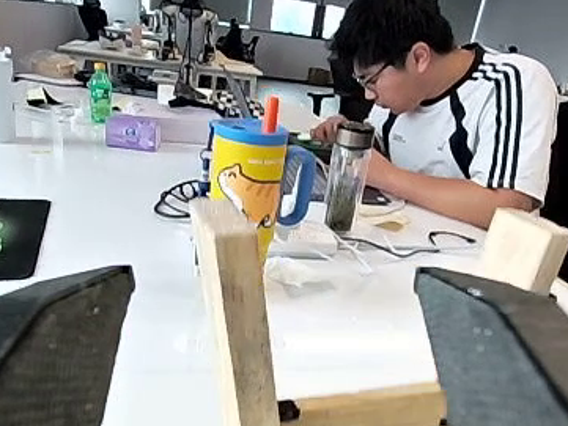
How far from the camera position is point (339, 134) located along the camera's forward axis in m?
0.760

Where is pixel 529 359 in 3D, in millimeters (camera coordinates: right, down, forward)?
(30, 18, 59)

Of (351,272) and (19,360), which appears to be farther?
(351,272)

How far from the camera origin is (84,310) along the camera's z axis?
0.254 feet

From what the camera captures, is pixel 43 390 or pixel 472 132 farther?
pixel 472 132

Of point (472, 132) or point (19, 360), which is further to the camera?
point (472, 132)

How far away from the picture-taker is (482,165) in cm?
97.9

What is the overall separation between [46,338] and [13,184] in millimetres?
857

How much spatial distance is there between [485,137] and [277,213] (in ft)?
2.000

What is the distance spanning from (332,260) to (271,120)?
267 mm

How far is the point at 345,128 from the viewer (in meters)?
0.755

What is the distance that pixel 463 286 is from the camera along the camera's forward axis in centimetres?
7.8

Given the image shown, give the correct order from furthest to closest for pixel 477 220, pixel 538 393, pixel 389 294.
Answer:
pixel 477 220
pixel 389 294
pixel 538 393

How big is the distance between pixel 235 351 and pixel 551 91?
39.76 inches

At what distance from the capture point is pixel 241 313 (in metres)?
0.157

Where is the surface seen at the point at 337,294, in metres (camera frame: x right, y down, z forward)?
(0.070, 0.108, 0.616)

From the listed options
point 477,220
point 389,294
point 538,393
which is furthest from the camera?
point 477,220

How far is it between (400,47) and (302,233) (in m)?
0.514

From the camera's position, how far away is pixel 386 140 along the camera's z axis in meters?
1.289

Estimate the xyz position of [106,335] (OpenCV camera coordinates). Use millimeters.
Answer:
(-33, 23, 86)

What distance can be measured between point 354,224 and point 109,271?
789 mm

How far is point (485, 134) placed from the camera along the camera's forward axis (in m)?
0.982

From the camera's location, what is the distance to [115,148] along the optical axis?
110.5 cm
